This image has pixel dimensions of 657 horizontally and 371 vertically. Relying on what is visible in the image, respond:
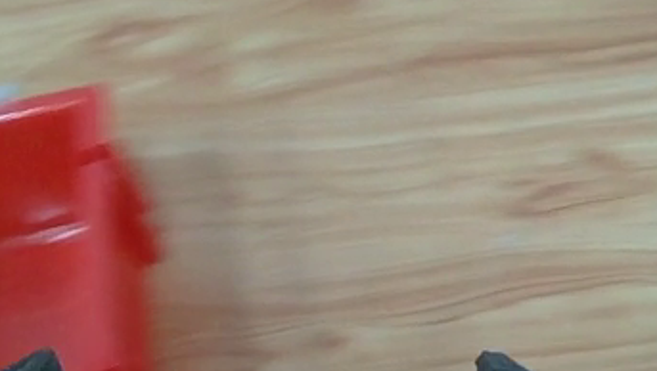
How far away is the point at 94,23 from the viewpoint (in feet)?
1.473

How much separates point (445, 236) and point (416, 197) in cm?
2.3

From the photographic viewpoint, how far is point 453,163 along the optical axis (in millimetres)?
371

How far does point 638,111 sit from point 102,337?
25.3 centimetres

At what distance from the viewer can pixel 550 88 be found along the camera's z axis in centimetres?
38.6

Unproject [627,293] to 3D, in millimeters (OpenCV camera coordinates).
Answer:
(118, 43, 327)

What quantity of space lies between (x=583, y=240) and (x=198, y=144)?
0.590 feet

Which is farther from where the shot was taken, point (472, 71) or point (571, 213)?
point (472, 71)

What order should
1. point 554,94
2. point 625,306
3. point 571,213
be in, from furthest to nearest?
point 554,94 → point 571,213 → point 625,306

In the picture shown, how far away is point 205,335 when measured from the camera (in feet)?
1.110

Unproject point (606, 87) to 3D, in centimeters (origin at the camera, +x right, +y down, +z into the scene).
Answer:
(12.6, -4.4, 38.3)

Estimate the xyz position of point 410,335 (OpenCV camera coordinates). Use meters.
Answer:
(0.033, 0.061, 0.328)

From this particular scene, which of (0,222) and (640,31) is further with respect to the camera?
(640,31)

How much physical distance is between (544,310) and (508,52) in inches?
5.32

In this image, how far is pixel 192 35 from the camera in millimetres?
435

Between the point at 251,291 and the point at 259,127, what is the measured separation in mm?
87

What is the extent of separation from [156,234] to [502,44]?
187mm

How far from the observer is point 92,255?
27.5 centimetres

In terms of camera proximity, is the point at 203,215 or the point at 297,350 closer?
the point at 297,350

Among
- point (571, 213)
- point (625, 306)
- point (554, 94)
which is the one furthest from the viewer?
point (554, 94)

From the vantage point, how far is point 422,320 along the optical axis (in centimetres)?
33.1

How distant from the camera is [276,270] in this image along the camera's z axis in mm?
351

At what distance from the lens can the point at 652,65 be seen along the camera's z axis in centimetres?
38.6
